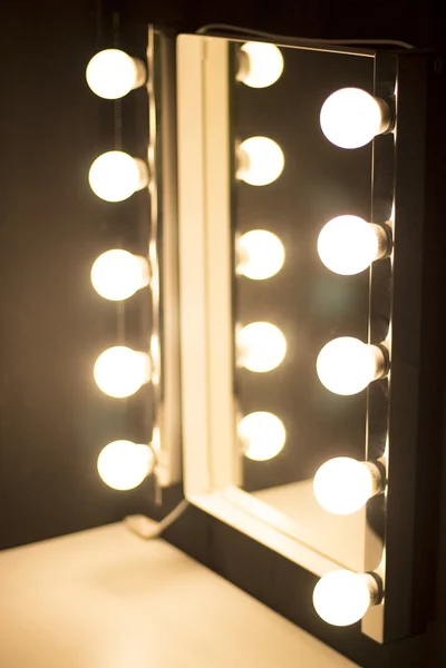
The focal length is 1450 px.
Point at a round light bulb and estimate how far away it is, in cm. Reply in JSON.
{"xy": [354, 117], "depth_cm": 114.0}
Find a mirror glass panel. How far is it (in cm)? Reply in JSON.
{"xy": [296, 288], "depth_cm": 133.3}
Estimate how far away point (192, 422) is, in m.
1.47
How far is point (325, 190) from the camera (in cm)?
127.6
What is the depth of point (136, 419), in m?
1.62
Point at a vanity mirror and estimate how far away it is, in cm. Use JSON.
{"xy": [311, 312], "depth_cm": 131.2}
